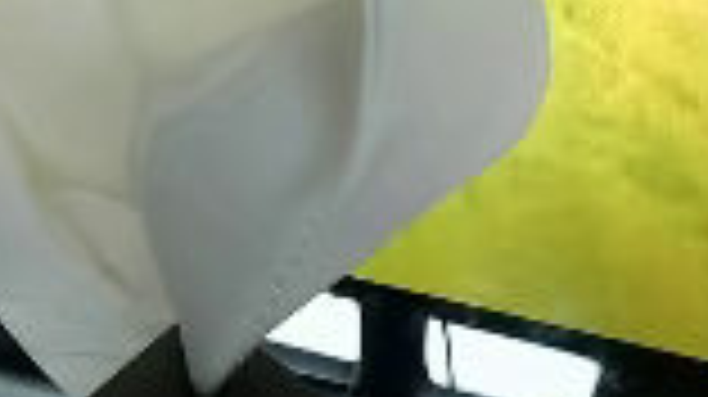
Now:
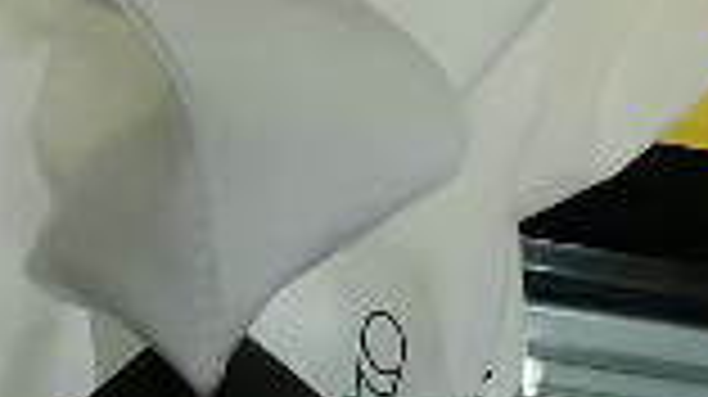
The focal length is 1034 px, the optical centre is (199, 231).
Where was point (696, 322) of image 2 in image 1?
out of view
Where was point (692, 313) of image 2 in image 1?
out of view
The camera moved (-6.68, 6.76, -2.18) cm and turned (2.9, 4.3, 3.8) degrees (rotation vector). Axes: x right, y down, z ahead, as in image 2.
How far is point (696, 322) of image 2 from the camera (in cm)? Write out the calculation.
Same point in image 1: out of view, so can't triangulate
Depth ~ 36.5 cm
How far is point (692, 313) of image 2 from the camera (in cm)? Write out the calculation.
Same point in image 1: out of view, so can't triangulate
Depth ~ 36.3 cm
